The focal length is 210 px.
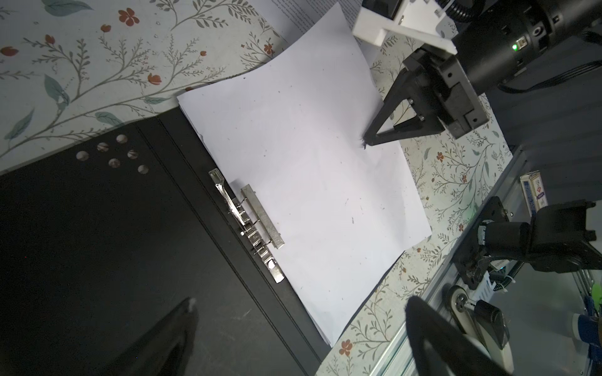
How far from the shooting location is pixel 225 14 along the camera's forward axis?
0.250 metres

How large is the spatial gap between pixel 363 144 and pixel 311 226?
0.138 meters

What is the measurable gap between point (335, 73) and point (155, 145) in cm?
24.0

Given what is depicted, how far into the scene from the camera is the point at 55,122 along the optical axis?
17.5cm

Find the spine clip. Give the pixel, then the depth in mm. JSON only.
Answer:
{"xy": [248, 221], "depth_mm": 224}

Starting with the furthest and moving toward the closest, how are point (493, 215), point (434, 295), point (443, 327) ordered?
point (493, 215) → point (434, 295) → point (443, 327)

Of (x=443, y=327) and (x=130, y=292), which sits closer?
(x=443, y=327)

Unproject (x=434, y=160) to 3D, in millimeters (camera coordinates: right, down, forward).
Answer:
(241, -47, 385)

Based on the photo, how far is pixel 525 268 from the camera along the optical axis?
472 mm

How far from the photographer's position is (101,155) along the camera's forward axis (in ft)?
0.592

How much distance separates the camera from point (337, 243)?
0.888ft

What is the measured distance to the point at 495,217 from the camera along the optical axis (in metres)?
0.435

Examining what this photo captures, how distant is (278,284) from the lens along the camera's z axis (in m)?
0.232

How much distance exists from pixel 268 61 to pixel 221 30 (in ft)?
0.198

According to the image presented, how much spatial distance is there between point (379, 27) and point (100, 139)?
0.848 feet

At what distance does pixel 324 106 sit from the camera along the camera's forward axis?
0.938 ft

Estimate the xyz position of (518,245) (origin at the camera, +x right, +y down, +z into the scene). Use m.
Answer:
(0.357, 0.087, 0.347)
